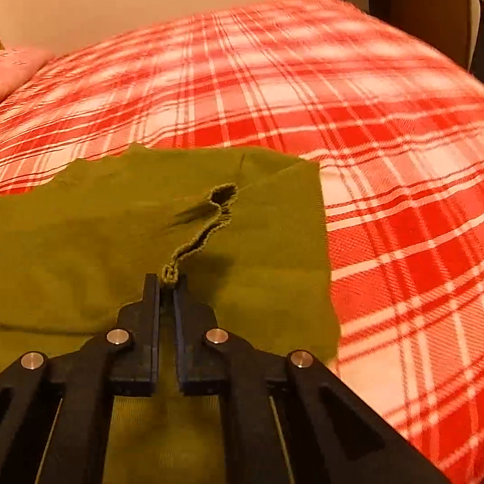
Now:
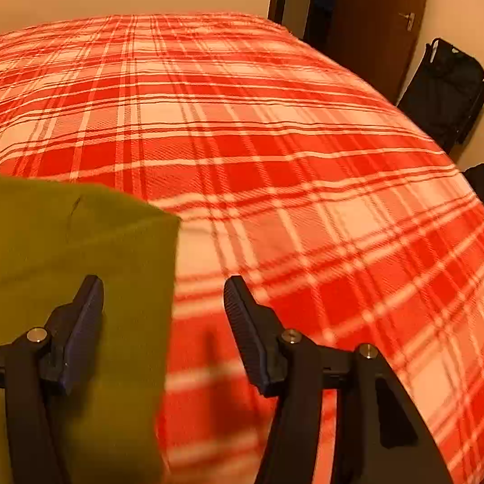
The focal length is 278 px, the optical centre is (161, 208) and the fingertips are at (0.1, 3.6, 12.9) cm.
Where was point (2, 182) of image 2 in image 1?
[165, 154]
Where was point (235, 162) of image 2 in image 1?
[345, 126]
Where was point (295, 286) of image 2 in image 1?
[403, 209]
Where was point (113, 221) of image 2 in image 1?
[270, 169]
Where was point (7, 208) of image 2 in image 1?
[180, 171]
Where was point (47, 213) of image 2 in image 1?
[219, 170]
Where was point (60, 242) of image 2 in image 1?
[234, 186]
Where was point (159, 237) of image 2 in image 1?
[307, 176]
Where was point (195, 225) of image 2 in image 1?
[327, 170]
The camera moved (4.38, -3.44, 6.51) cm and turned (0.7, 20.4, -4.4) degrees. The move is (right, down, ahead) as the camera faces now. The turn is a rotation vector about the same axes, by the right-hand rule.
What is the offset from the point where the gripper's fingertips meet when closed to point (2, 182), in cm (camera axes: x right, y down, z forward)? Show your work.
Same point in image 1: (165, 154)
Lens distortion: too large to triangulate
Depth ~ 20.3 cm
Right of the camera ~ -13.2 cm
Down from the camera ~ -2.2 cm
From the fingertips = (right, down, depth) - fingertips = (-13.2, -2.2, 20.3) - (0.1, 3.6, 12.9) = (-13.3, -5.8, 7.4) cm
Is that point where the fingertips would close? no
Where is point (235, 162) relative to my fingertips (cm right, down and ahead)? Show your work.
Same point in image 1: (345, 126)
Lens distortion: too large to triangulate
Depth ~ 23.7 cm
Right of the camera ~ 6.6 cm
Down from the camera ~ -4.1 cm
From the fingertips = (right, down, depth) - fingertips = (6.6, -4.1, 23.7) - (0.1, 3.6, 12.9) = (6.5, -7.7, 10.8) cm
Is that point where the fingertips would close? no
